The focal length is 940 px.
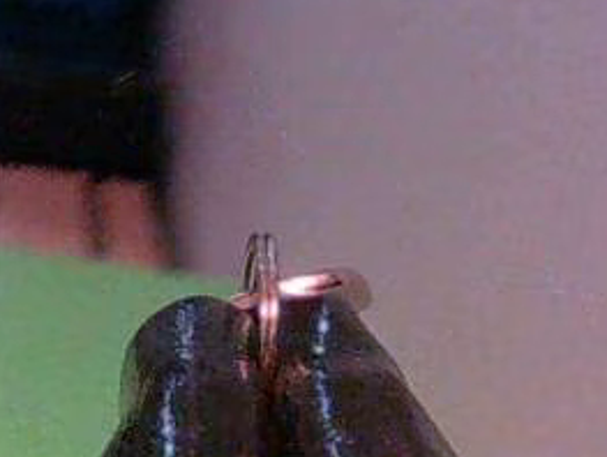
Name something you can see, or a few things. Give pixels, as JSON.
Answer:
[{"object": "small metal key ring", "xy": [273, 287]}]

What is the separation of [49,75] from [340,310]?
84.6 centimetres

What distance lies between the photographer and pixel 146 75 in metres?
0.936

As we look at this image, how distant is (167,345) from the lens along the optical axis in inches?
3.26

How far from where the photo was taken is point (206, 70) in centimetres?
81.7

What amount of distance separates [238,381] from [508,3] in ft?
1.000

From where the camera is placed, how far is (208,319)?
0.088 m

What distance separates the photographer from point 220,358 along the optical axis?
0.080m

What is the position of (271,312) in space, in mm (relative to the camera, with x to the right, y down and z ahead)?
(-3, 8, 89)

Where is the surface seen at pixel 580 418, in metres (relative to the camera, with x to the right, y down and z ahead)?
(0.079, 0.055, 0.281)

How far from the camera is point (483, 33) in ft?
1.223

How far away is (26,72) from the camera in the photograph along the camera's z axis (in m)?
0.877

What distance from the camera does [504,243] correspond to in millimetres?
335
